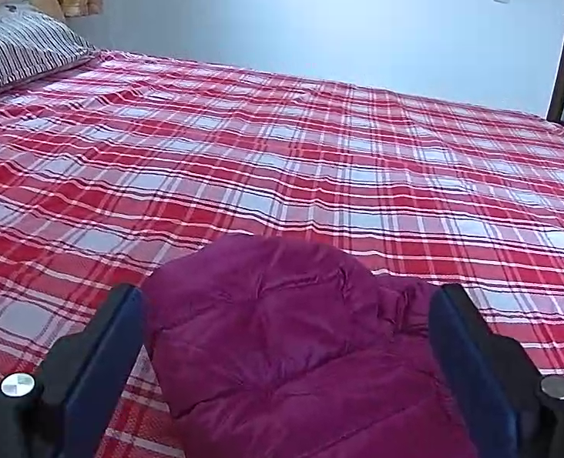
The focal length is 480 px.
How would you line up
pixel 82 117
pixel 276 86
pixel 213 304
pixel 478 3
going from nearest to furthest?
1. pixel 213 304
2. pixel 82 117
3. pixel 276 86
4. pixel 478 3

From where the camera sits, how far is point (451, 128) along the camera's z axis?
1.135 meters

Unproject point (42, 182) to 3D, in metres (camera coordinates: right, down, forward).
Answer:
(-0.320, -0.054, 0.579)

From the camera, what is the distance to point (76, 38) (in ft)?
4.103

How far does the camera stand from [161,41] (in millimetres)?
2228

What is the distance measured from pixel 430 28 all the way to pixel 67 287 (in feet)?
7.364

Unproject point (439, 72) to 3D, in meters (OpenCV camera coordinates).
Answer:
(0.810, -0.781, 2.239)

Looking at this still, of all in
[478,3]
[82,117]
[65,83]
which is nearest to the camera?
[82,117]

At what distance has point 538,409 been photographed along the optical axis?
7.6cm

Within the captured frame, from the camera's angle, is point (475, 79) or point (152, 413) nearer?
point (152, 413)

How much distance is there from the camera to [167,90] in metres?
1.106

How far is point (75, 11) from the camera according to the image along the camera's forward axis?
5.126 feet

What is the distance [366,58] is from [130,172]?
186.6 cm

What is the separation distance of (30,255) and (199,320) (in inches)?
9.58

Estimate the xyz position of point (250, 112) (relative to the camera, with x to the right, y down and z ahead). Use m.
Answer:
(-0.068, -0.252, 1.011)

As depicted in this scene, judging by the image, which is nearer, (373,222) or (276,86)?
(373,222)

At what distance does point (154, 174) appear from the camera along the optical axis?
0.655 metres

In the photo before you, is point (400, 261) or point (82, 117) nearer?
point (400, 261)

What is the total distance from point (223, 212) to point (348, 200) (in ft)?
0.608

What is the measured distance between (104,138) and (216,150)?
19.5cm

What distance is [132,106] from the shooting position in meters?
0.941

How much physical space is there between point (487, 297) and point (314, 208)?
0.258m

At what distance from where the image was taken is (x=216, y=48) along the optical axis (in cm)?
223.5
